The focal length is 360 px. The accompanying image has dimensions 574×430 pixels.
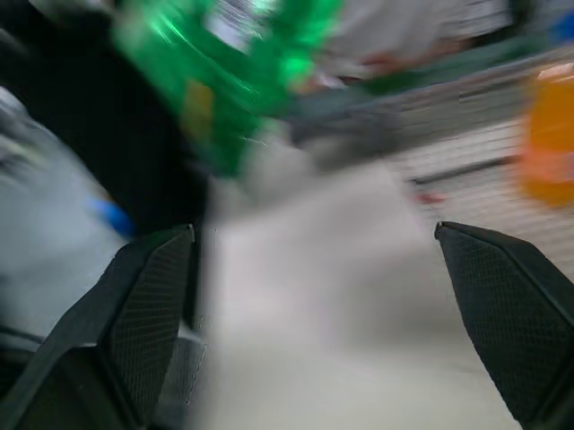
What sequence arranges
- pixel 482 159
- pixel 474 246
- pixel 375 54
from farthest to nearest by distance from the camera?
pixel 375 54
pixel 482 159
pixel 474 246

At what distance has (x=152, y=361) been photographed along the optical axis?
0.070 metres

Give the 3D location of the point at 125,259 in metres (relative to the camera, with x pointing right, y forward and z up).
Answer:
(-0.033, 0.072, -0.009)

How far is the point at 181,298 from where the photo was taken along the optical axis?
0.089 m

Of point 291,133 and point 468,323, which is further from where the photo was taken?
point 291,133

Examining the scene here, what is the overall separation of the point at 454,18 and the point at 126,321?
1063 millimetres

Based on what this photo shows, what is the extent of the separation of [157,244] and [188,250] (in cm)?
1.8

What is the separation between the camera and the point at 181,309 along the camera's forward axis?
8.8cm

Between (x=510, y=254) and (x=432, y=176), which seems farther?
(x=432, y=176)

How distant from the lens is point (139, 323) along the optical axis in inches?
2.57

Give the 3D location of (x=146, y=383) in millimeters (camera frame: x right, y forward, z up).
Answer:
(-27, 67, -33)

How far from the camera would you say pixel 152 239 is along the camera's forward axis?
0.269 feet

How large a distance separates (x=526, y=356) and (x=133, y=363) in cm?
7.3

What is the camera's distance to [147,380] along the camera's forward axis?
0.068m

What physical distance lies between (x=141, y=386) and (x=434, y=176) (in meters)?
0.400

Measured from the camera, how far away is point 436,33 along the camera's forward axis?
886 mm

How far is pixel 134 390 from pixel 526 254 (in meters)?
0.081

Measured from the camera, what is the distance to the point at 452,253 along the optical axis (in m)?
0.095

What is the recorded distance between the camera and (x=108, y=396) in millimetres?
59

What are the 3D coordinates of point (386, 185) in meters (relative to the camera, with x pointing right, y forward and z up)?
(0.119, 0.414, 0.033)

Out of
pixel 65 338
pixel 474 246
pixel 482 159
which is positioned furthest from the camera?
pixel 482 159

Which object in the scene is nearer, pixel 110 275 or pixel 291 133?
pixel 110 275

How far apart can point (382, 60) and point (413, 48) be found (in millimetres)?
89
